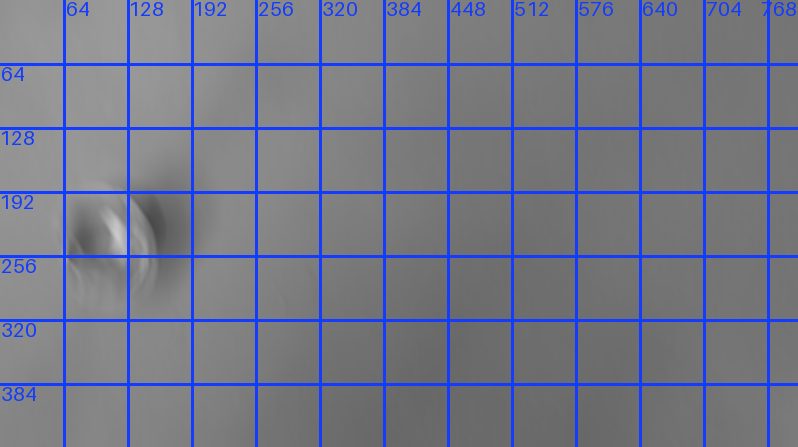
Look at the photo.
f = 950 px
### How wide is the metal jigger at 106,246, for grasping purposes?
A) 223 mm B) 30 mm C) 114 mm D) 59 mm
D

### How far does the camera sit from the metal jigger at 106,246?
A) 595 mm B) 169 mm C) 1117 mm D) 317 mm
A

